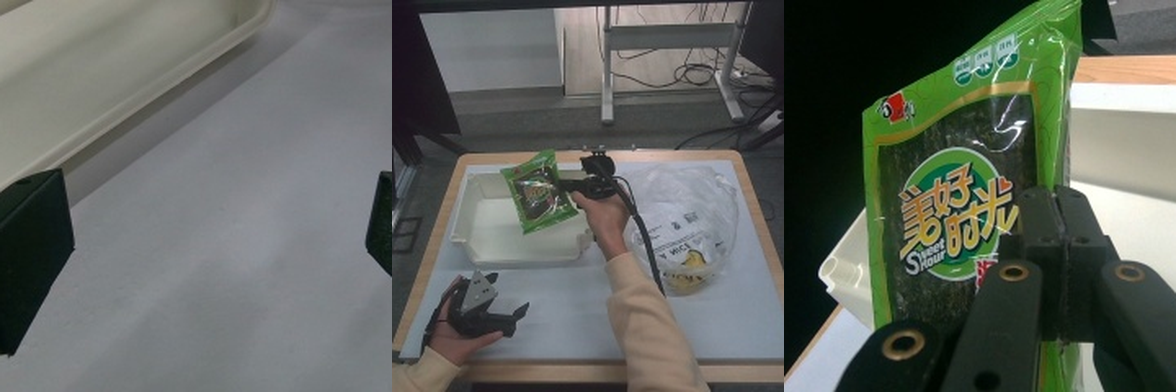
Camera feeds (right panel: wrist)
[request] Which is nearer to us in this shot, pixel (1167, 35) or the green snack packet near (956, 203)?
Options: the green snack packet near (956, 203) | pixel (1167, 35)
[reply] the green snack packet near (956, 203)
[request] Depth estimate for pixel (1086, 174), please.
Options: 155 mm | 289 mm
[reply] 289 mm
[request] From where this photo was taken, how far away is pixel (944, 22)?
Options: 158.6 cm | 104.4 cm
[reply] 104.4 cm
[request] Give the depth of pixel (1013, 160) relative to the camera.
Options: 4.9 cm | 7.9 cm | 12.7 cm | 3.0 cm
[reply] 12.7 cm
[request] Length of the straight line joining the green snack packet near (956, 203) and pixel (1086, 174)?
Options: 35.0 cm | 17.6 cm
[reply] 17.6 cm
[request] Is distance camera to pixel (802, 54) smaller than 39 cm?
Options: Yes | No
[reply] No
